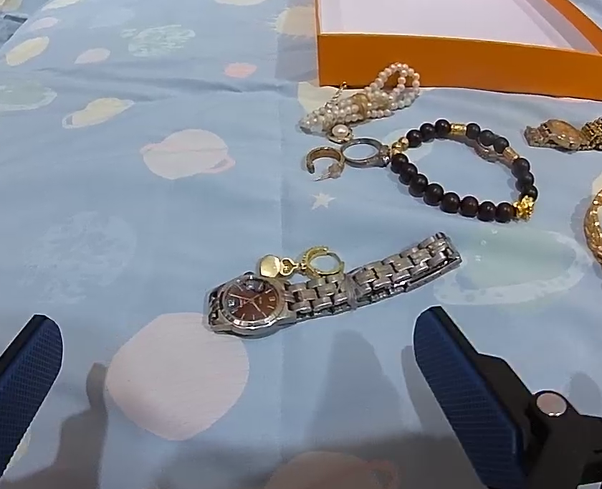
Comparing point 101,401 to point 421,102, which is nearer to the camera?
point 101,401

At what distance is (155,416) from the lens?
127 millimetres

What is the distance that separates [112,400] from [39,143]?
169mm

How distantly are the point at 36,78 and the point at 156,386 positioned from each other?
10.57 inches

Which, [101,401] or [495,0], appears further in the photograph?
[495,0]

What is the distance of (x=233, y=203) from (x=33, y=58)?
10.29 inches

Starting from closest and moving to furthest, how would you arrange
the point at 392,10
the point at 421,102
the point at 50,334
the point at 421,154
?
the point at 50,334 → the point at 421,154 → the point at 421,102 → the point at 392,10

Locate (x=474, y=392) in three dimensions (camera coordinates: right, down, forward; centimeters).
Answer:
(3.9, 3.3, 8.9)

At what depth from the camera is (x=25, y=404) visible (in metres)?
0.086

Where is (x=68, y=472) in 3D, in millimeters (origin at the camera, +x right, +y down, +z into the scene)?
(-69, 76, 113)

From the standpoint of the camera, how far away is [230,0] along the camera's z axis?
33.1cm

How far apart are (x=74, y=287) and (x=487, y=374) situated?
148 mm

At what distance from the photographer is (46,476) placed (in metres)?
0.111

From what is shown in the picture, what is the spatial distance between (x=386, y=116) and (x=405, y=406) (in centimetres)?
14.5

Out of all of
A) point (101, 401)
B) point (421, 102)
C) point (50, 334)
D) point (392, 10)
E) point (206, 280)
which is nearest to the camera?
point (50, 334)

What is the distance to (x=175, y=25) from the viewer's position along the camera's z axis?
12.10 inches

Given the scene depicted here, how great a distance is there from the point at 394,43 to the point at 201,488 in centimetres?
21.6

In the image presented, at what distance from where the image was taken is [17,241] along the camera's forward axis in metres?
0.173

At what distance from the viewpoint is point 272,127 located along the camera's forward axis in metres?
0.216

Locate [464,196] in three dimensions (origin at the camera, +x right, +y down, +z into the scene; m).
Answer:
(0.068, -0.018, 0.174)

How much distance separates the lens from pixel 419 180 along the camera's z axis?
18.1 centimetres

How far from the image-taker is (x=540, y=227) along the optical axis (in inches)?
6.62

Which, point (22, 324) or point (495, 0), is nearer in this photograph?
point (22, 324)
